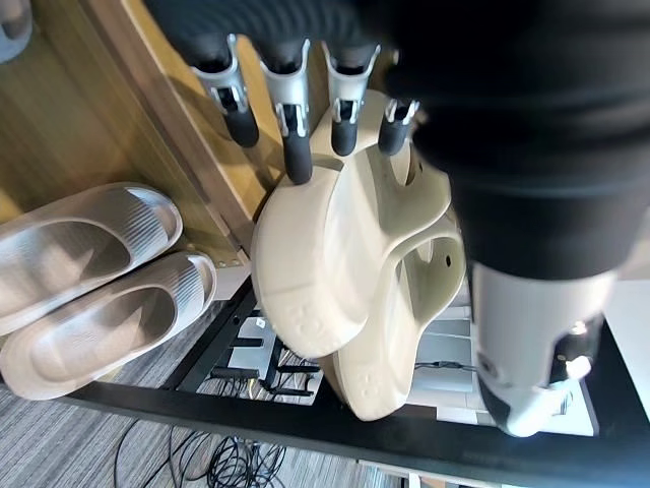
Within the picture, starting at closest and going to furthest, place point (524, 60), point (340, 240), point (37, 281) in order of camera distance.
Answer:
point (524, 60), point (340, 240), point (37, 281)

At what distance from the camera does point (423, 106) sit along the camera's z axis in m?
0.063

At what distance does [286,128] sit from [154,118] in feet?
0.211

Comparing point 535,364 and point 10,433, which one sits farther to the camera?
point 10,433

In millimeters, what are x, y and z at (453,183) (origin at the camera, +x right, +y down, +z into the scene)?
(27, -17, 70)

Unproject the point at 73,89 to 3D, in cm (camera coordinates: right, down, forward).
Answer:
(-30.0, -20.0, 36.8)

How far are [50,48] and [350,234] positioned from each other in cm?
42.1

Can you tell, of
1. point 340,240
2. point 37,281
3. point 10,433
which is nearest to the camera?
point 340,240

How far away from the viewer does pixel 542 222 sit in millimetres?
62

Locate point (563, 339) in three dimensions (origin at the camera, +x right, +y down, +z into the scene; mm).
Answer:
(59, 20, 82)

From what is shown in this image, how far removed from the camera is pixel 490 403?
119 millimetres

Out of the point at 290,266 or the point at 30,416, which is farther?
the point at 30,416

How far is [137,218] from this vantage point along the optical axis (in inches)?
15.12

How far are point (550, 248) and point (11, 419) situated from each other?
81.3 centimetres

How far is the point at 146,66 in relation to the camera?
12.5 cm

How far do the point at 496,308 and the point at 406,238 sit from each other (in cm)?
15.8

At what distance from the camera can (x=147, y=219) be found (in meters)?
0.397

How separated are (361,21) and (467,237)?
5.2 centimetres

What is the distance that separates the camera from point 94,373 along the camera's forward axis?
375 millimetres

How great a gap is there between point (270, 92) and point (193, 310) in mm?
407

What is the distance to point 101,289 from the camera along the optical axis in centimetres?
37.8

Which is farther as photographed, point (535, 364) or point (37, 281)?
point (37, 281)

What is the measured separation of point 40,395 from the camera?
1.103ft
